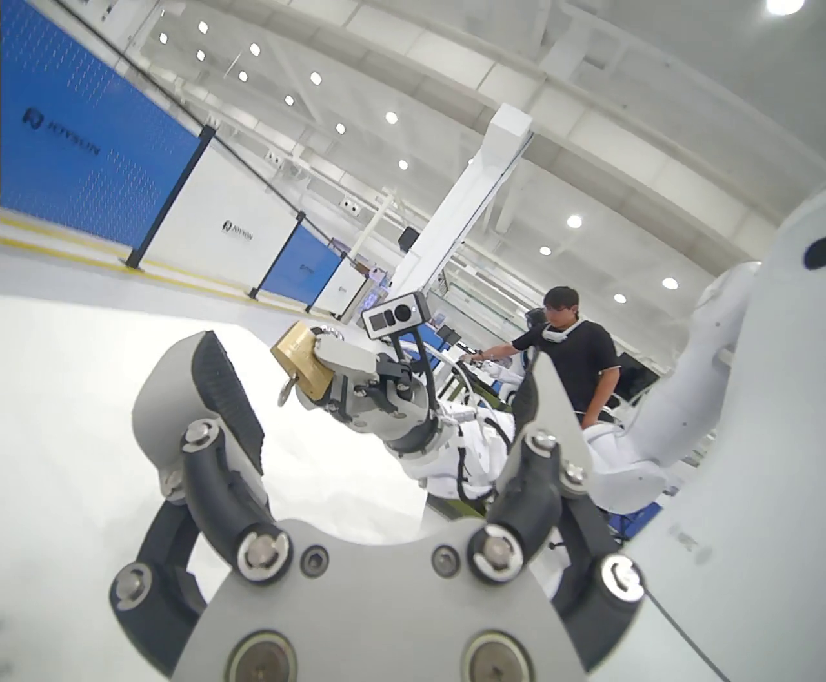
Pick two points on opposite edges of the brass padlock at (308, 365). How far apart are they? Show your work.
Physical size ≈ 4.6 cm
Edges: (285, 333), (326, 389)
Size in the image = sqrt((326 - 285)^2 + (389 - 333)^2) = 69 px
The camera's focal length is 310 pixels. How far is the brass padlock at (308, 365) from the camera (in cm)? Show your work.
Depth = focal length * physical size / size in the image = 310 * 4.6 / 69 = 20.7 cm
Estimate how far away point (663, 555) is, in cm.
18.9
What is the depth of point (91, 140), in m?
1.53
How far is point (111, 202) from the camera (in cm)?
181.4
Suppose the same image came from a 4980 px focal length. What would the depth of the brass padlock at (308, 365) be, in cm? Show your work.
Depth = focal length * physical size / size in the image = 4980 * 4.6 / 69 = 332.0 cm
